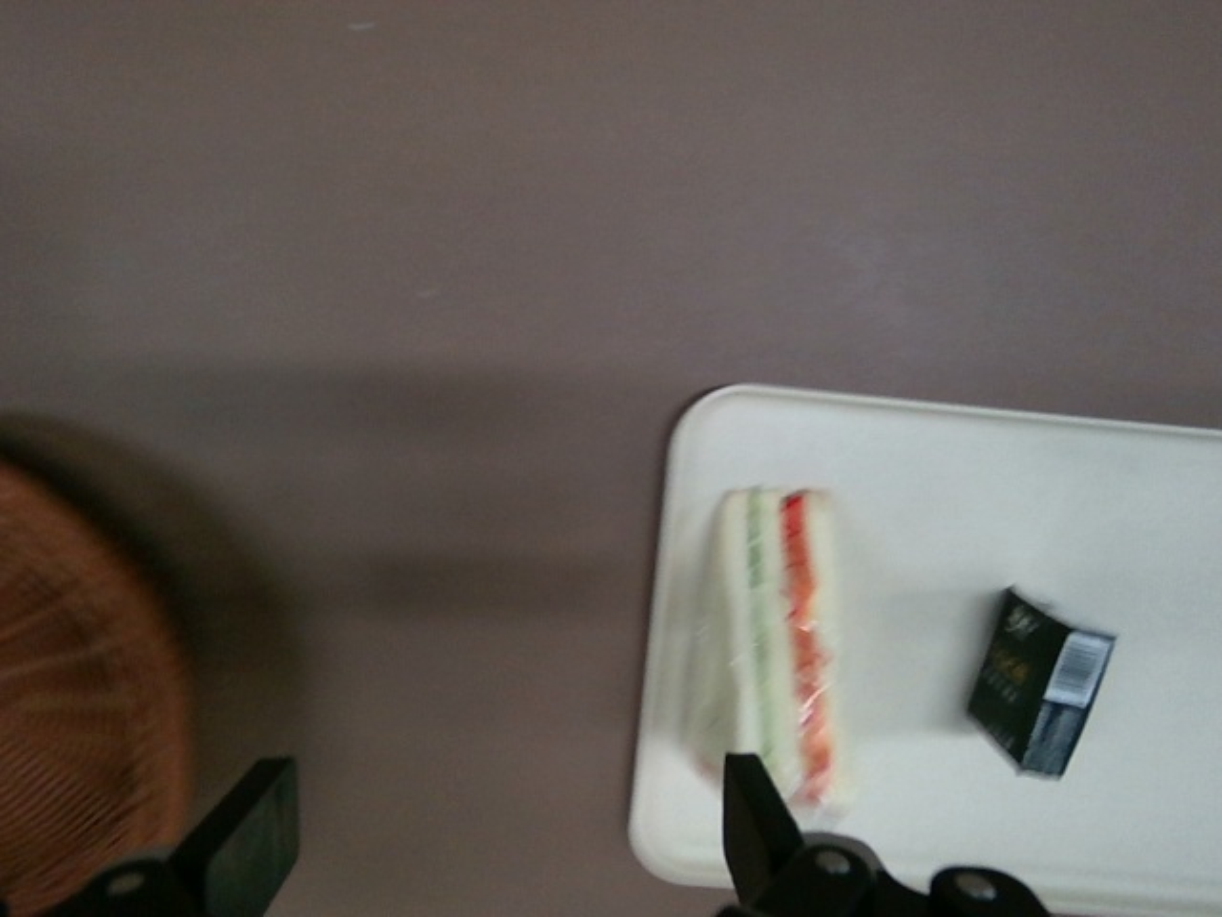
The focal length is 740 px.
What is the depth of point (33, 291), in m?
0.350
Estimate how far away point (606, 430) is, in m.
0.364
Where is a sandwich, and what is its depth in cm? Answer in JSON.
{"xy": [774, 640], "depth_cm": 32.0}
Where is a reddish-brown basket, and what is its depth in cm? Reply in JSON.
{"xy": [77, 709], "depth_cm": 36.7}
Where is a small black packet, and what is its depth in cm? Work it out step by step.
Pixel: (1037, 681)
Endpoints: (1008, 755), (1059, 621)
Size in pixels = sqrt((1059 - 1008)**2 + (755 - 621)**2) = 143 px
Real size ~ 6.9 cm
Distance = focal length * real size / size in pixels = 740 * 6.9 / 143 = 35.7 cm
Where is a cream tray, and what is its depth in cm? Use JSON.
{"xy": [955, 497], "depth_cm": 37.0}
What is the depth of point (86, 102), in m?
0.337
